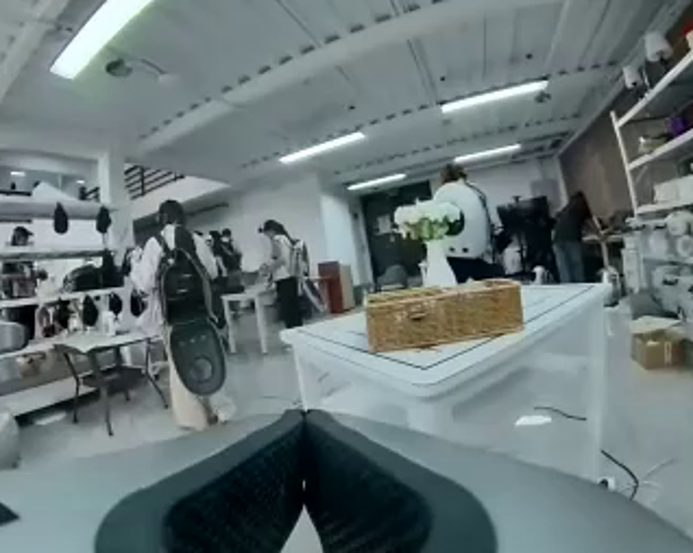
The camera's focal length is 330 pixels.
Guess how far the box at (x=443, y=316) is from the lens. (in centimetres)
62.4 centimetres or so.
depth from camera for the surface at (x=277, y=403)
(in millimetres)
About 2474 millimetres.
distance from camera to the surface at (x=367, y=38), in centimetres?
Close to 242.1 centimetres.
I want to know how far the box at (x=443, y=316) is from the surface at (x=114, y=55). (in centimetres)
Close to 314.5 centimetres.
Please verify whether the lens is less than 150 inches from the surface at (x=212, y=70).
yep
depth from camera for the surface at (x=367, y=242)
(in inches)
230.3 inches, roughly.
